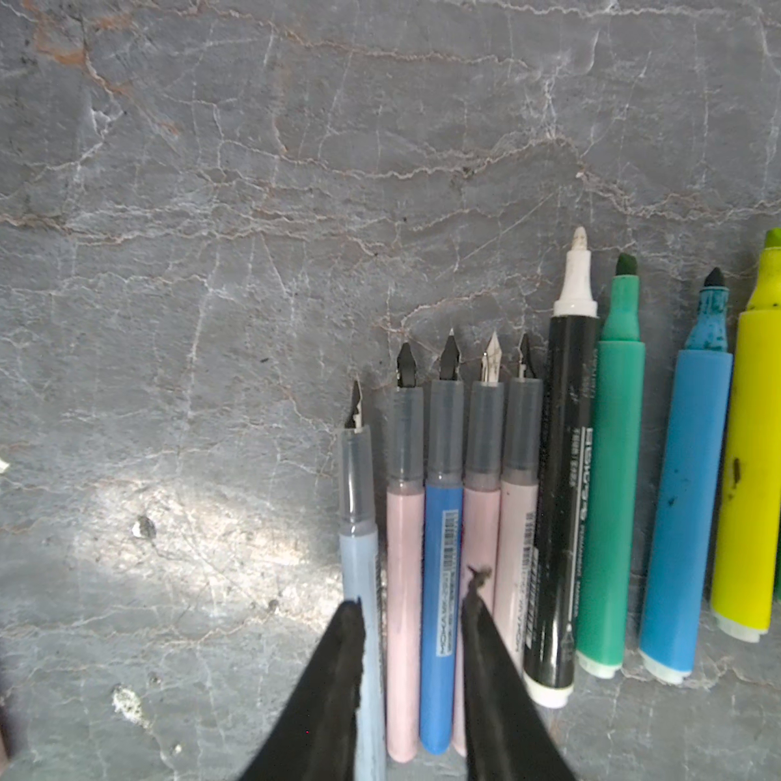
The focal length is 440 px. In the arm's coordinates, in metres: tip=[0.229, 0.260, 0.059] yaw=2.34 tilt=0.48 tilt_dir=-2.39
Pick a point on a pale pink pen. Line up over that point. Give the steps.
Pale pink pen: pixel (481, 476)
Going straight down, the gripper lands at: (402, 553)
Error right in the picture ~ 0.024 m
Error up in the picture ~ 0.022 m
Picture right, in the arm's axes = (cos(yaw), sin(yaw)) = (cos(2.34), sin(2.34)) = (-0.696, 0.718)
Picture up, in the arm's axes = (-sin(yaw), cos(yaw)) = (-0.718, -0.696)
Move = error right * picture right + error up * picture up = 0.024 * (-0.696, 0.718) + 0.022 * (-0.718, -0.696) = (-0.033, 0.002) m
New position = tip + move = (0.229, 0.260) + (-0.033, 0.002) = (0.196, 0.262) m
Length of the move = sqrt((-0.033)**2 + 0.002**2) = 0.033 m
Lined up already (within 0.02 m)? 0.033 >= 0.02, so no
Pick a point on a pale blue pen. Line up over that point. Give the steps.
Pale blue pen: pixel (360, 538)
Going straight down, the gripper lands at: (402, 553)
Error right in the picture ~ -0.013 m
Error up in the picture ~ 0.004 m
Picture right, in the arm's axes = (cos(yaw), sin(yaw)) = (cos(2.34), sin(2.34)) = (-0.696, 0.718)
Picture up, in the arm's axes = (-sin(yaw), cos(yaw)) = (-0.718, -0.696)
Move = error right * picture right + error up * picture up = -0.013 * (-0.696, 0.718) + 0.004 * (-0.718, -0.696) = (0.006, -0.012) m
New position = tip + move = (0.229, 0.260) + (0.006, -0.012) = (0.235, 0.248) m
Length of the move = sqrt(0.006**2 + (-0.012)**2) = 0.013 m
Lined up already (within 0.02 m)? 0.013 < 0.02, so yes
